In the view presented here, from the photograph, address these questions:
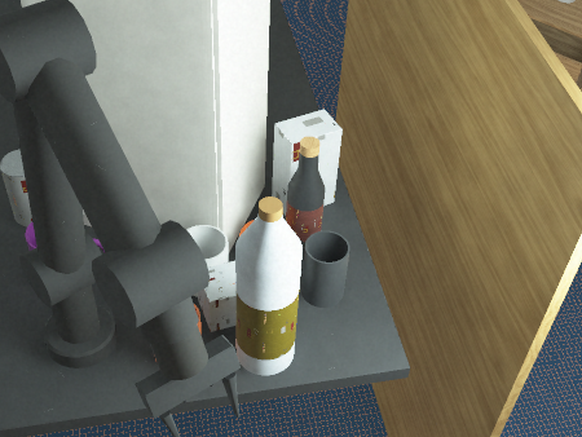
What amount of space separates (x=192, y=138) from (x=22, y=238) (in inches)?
15.19

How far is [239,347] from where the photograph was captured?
1187 millimetres

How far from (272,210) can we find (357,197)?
120.6cm

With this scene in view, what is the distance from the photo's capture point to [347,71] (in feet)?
7.120

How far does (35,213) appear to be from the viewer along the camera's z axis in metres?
0.986

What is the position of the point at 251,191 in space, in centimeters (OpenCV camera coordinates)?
(-6.8, -4.5, 141.6)

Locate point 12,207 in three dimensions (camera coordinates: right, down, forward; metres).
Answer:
(-0.459, -0.017, 1.375)

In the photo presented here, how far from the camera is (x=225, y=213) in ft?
4.250

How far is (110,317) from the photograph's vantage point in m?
1.224

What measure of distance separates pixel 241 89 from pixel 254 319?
342mm

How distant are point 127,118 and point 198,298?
0.979ft

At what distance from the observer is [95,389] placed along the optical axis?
1173 mm

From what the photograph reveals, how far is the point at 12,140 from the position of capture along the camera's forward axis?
155.2cm

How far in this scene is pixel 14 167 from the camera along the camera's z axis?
1319mm

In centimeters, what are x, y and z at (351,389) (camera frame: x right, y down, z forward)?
(16.8, 48.0, 223.4)

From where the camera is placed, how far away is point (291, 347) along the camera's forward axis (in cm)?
118.9
